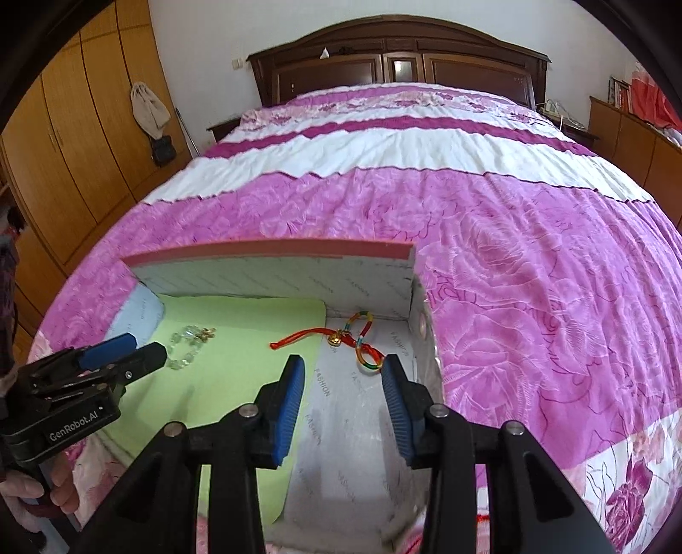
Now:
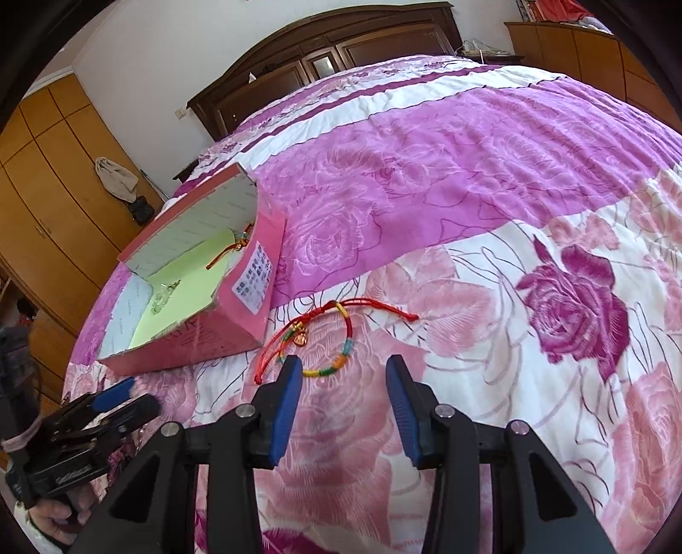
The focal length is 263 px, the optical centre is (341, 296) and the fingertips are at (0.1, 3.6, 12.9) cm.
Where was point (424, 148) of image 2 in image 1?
[576, 292]
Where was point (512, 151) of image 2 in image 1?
[635, 328]
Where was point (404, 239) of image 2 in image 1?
[565, 449]
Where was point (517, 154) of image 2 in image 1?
[637, 335]
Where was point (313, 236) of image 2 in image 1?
[470, 397]
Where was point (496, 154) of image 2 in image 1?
[627, 331]
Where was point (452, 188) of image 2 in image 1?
[607, 392]
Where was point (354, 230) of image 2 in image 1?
[521, 414]
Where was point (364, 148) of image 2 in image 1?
[521, 257]
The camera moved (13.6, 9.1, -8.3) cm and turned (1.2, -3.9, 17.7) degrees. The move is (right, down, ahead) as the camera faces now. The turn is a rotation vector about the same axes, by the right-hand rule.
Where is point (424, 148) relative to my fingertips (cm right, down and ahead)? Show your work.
Same point in image 1: (576, 292)
Lens distortion: too large to triangulate
Estimated depth ≈ 24.2 cm
Right of the camera ≈ 8.9 cm
Down from the camera ≈ -16.1 cm
From the fingertips = (right, down, depth) − fingertips = (8.9, -16.1, 24.2) − (0.1, 3.6, 12.9) = (8.8, -19.7, 11.3) cm
If I closed now, would that point be between the fingertips? no
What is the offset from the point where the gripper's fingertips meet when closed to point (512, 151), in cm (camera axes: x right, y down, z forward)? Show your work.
Same point in image 1: (635, 328)
Lens distortion: too large to triangulate
Estimated depth ≈ 19.6 cm
Right of the camera ≈ 17.6 cm
Down from the camera ≈ -15.0 cm
From the fingertips = (right, down, depth) − fingertips = (17.6, -15.0, 19.6) − (0.1, 3.6, 12.9) = (17.5, -18.6, 6.7) cm
If I closed now, would that point be between the fingertips? no
